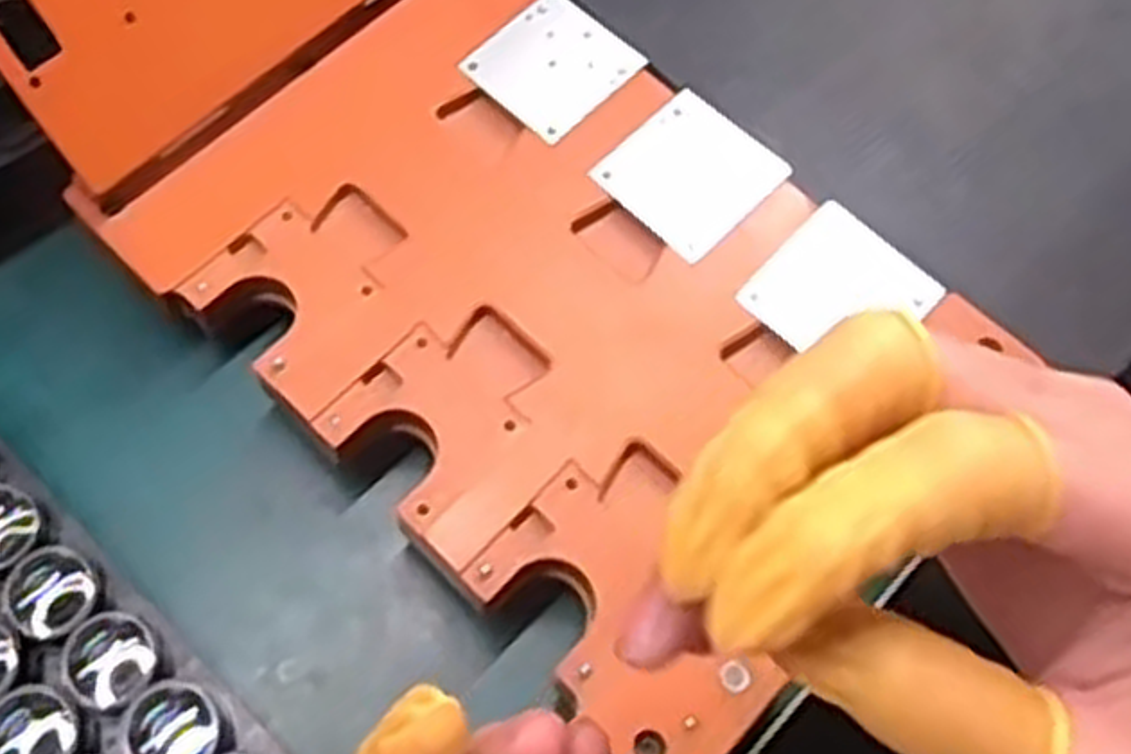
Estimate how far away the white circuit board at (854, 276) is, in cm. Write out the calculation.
Edges: (804, 221), (925, 318)
Physical size ~ 4.6 cm
Size in pixels = sqrt((925 - 804)**2 + (318 - 221)**2) = 155 px
Focal length ~ 1290 px
Distance from the camera = focal length * physical size / size in pixels = 1290 * 4.6 / 155 = 38.3 cm
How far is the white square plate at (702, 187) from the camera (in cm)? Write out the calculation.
Edges: (637, 221), (738, 126)
Physical size ~ 4.4 cm
Size in pixels = sqrt((738 - 637)**2 + (221 - 126)**2) = 139 px
Distance from the camera = focal length * physical size / size in pixels = 1290 * 4.4 / 139 = 40.8 cm
